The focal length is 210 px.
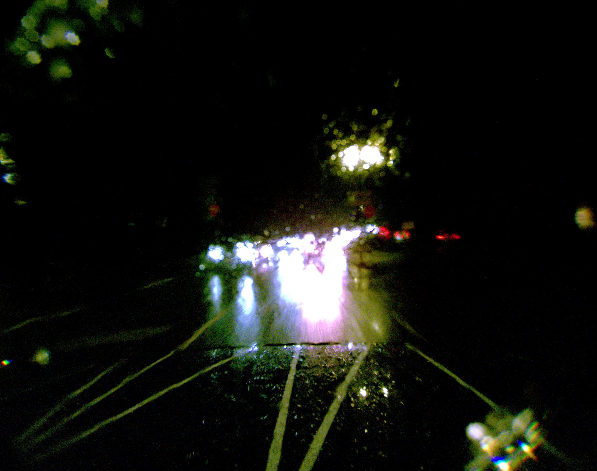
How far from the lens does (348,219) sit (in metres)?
13.2

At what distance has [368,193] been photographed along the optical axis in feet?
42.7

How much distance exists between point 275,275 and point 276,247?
16.3 metres

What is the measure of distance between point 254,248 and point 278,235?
121 ft

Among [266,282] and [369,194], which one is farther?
[369,194]

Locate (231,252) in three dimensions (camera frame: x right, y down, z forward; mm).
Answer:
(-3009, 664, 9206)

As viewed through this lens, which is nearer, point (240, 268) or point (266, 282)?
point (266, 282)

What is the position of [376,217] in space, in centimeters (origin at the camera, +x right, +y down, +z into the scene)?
(464, -122, 1276)

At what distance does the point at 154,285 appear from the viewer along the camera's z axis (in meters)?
7.32

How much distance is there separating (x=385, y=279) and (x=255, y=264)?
601 cm

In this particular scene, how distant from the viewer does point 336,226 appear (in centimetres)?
1351

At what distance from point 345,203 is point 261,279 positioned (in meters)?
7.79

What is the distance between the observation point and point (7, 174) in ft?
70.2

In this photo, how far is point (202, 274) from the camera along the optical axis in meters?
9.03

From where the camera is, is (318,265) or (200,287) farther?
(318,265)

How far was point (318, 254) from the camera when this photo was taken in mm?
13324

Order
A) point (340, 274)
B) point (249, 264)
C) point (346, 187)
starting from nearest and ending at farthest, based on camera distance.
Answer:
point (340, 274) < point (249, 264) < point (346, 187)

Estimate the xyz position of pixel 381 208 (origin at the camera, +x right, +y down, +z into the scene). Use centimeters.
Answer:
(497, -175, 1270)

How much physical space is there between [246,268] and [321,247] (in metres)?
5.57

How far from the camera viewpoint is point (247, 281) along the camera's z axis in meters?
7.64

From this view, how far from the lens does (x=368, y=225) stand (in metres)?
23.8

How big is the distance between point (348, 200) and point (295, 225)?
149 ft

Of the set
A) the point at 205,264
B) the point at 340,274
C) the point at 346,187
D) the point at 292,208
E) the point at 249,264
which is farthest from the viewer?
the point at 292,208
